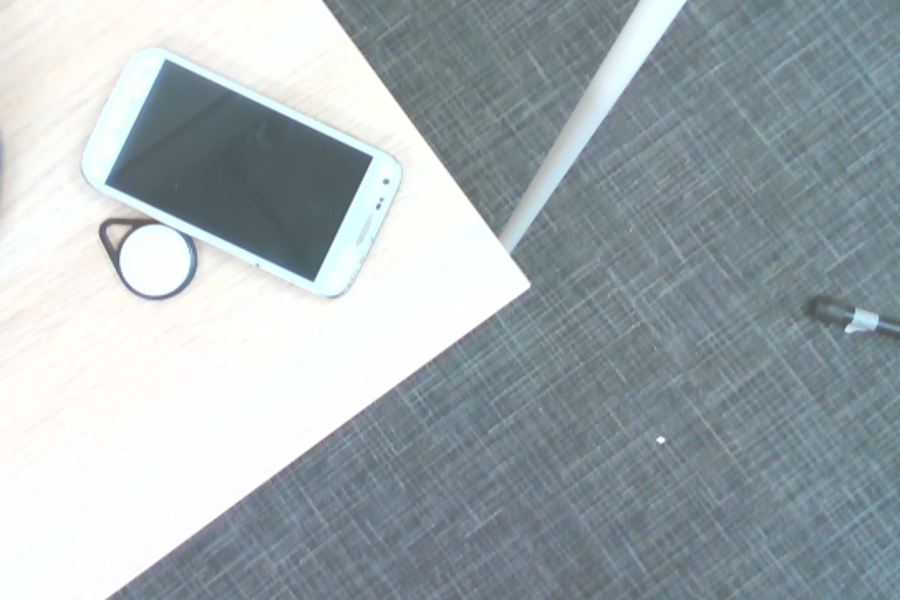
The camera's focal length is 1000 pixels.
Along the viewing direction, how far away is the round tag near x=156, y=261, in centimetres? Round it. 44 centimetres
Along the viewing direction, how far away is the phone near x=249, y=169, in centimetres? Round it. 43 centimetres
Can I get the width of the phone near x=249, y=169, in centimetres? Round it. 7 centimetres
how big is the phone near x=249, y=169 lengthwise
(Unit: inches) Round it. 5 inches
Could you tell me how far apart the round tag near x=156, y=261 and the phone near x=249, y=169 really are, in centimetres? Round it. 6 centimetres
